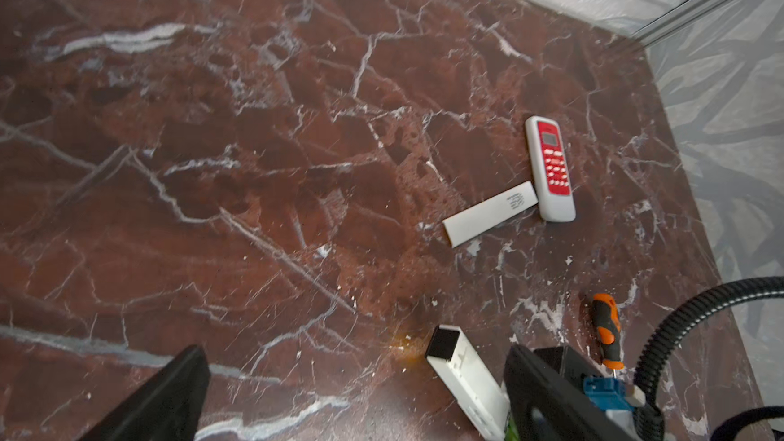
Prompt: Reading the photo left to right like a line of English text, do you come to the white remote after or before the photo's centre?
1. after 2. before
Response: 1

Prompt: If a plan requires the white remote to be left of the gripper in the camera view, is that requirement met?
1. no 2. yes
Response: 1

